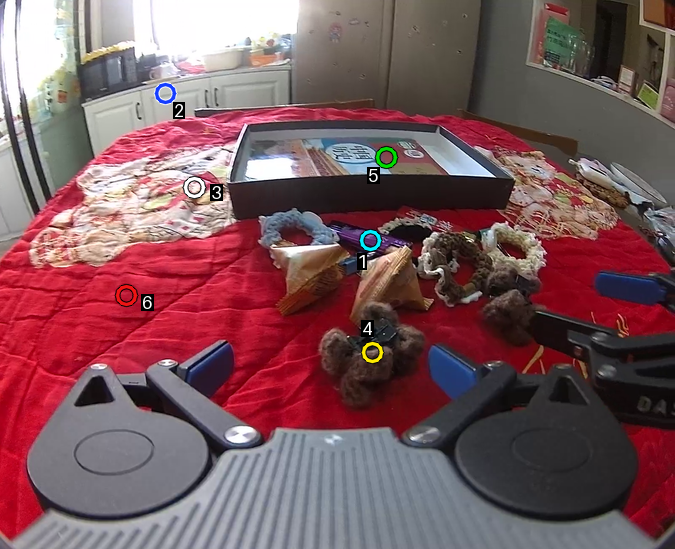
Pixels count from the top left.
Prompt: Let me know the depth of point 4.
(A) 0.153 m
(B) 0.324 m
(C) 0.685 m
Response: A

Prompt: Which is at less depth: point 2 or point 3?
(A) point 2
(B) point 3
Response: B

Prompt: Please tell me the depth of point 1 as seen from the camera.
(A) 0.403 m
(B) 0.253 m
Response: B

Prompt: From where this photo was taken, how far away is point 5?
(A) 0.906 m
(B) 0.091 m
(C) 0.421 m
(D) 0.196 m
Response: C

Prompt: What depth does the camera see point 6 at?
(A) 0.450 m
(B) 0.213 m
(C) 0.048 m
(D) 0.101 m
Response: B

